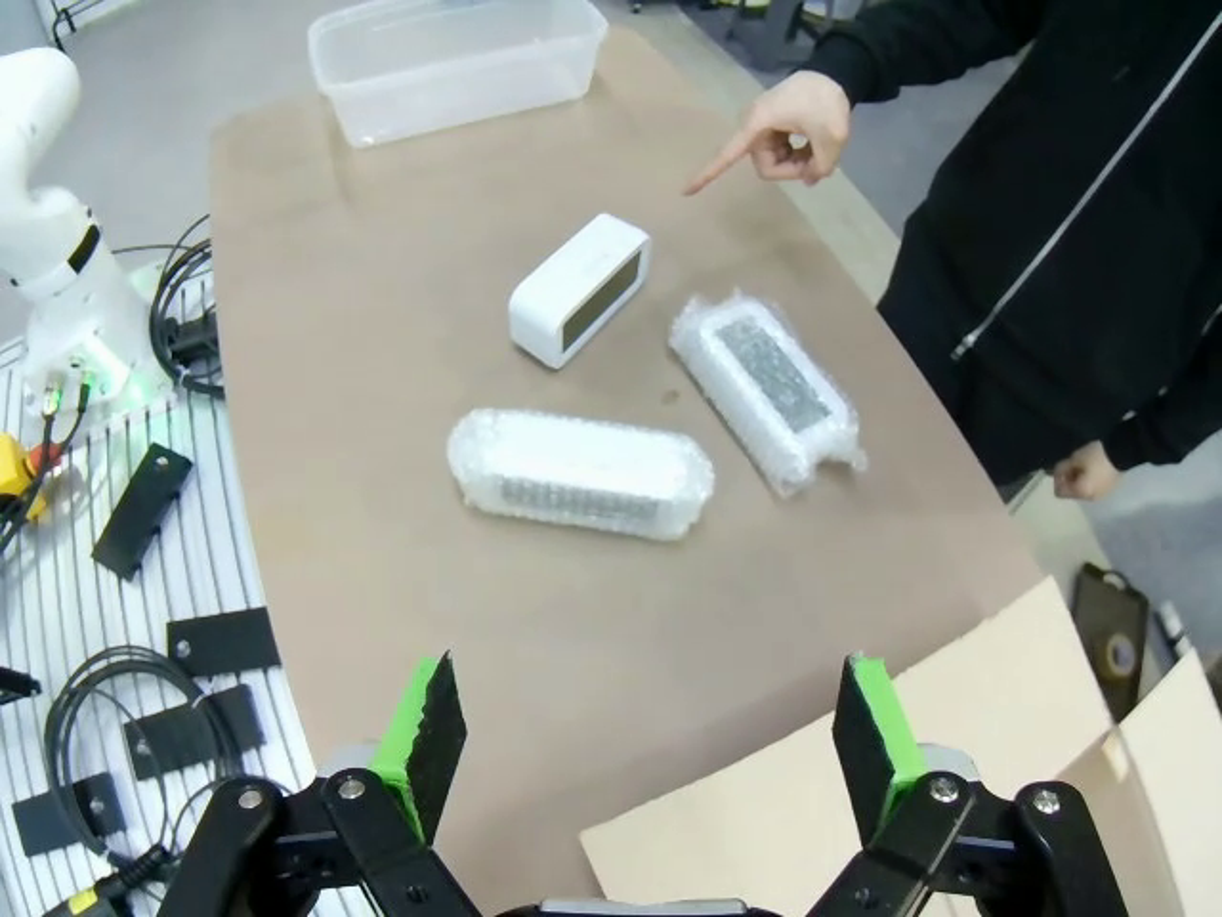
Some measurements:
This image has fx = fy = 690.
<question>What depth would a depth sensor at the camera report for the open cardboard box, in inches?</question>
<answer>Somewhere near 14.2 inches.</answer>
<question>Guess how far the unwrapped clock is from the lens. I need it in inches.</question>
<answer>Maybe 20.8 inches.</answer>
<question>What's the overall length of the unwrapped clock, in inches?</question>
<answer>It comes to about 5.6 inches.</answer>
